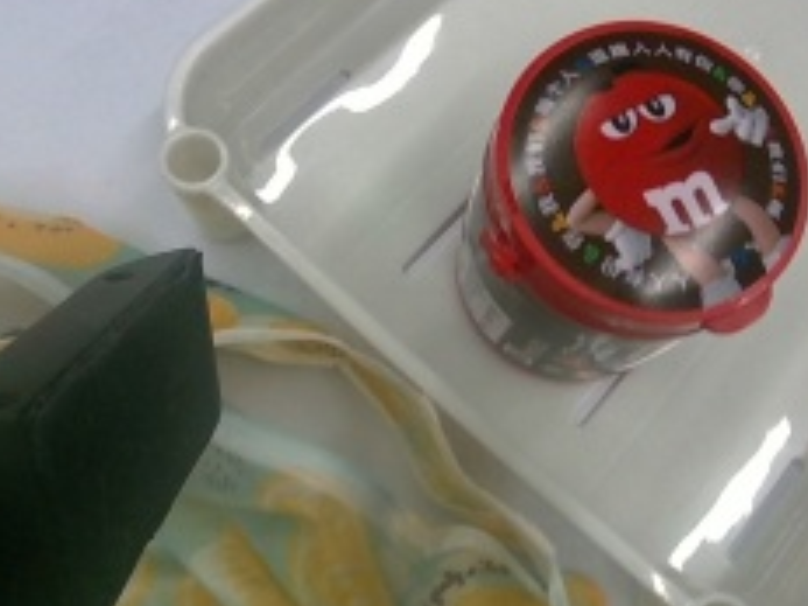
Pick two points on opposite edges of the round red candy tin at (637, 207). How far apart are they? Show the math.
Actual span ≈ 6.2 cm
Opposite edges: (488, 158), (790, 259)
Apparent span = √((790 - 488)² + (259 - 158)²) = 318 px
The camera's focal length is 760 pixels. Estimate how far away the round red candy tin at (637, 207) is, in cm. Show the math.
Depth = focal length · actual span / apparent span = 760 · 6.2 / 318 = 14.8 cm
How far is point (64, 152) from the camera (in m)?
0.21
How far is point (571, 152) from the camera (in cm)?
14.5
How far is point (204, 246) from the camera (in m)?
0.21
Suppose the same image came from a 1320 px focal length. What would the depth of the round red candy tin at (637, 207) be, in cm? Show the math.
Depth = focal length · actual span / apparent span = 1320 · 6.2 / 318 = 25.7 cm
